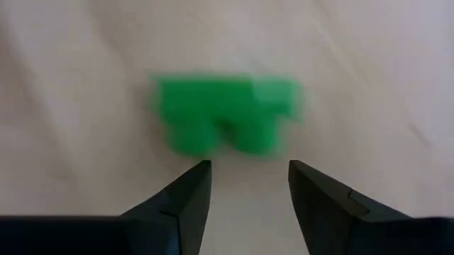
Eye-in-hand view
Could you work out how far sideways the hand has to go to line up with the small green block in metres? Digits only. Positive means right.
-0.01
